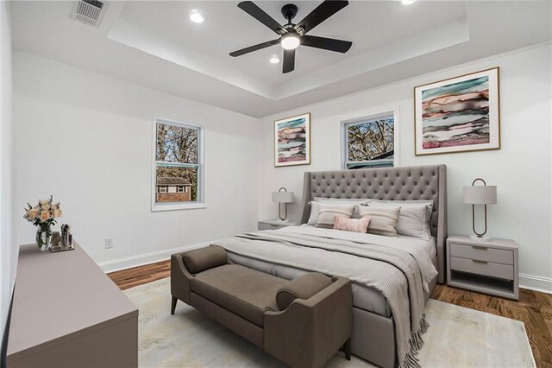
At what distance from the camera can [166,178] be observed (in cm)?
435

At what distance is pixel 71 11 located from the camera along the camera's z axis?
2324mm

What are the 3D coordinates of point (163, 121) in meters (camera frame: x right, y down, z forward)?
(-1.85, -1.03, 4.25)

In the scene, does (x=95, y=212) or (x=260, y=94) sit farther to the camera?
(x=260, y=94)

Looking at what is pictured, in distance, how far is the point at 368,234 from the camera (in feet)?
10.2

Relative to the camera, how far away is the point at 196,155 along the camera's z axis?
4766 mm

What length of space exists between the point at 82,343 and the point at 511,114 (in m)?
4.28

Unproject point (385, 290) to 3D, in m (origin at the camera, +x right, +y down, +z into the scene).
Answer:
(0.70, 0.69, 1.67)

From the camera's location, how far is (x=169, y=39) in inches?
125

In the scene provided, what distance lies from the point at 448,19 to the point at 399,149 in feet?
5.36

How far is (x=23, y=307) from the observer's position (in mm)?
1081

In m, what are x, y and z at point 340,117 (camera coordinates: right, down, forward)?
(1.12, -1.16, 4.50)

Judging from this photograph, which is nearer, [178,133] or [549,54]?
[549,54]

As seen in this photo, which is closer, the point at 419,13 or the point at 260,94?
the point at 419,13

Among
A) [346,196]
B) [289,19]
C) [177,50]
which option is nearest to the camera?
[289,19]

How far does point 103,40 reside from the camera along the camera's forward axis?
8.98ft

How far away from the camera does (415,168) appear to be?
3.59 metres

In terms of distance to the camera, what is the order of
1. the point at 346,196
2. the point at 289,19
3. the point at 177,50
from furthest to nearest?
the point at 346,196
the point at 177,50
the point at 289,19

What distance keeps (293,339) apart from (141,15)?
3.34 metres

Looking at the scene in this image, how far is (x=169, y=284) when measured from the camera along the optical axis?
3.13 metres

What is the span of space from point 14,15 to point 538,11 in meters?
4.75

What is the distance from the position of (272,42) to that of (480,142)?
279 centimetres

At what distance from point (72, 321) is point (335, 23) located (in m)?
3.35
